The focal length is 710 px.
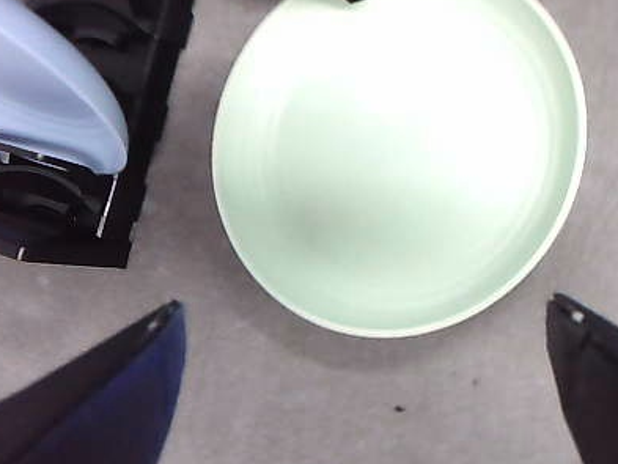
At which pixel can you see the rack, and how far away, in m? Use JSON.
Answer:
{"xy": [143, 36], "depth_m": 0.439}

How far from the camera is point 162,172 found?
1.478 ft

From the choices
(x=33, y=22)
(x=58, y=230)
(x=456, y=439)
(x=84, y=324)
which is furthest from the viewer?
(x=84, y=324)

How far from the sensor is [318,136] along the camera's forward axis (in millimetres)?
401

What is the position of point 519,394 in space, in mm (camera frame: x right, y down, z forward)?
(102, 78, 344)

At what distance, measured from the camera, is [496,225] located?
13.82 inches

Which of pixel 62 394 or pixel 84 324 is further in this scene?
pixel 84 324

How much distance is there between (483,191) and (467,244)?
0.028m

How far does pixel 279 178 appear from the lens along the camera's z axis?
16.08 inches

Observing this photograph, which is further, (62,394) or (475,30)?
(475,30)

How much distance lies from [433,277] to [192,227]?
154mm

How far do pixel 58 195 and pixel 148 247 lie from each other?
2.47 inches

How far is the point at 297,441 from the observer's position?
39.3 centimetres

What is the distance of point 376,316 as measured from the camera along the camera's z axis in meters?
0.366

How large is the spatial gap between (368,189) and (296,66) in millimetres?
83

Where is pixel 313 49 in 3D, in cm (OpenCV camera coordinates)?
(0.2, -10.3, 39.8)

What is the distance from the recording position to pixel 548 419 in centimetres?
33.8

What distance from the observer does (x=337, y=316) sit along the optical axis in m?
0.370

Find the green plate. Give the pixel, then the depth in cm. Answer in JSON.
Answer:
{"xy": [398, 140], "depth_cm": 37.9}
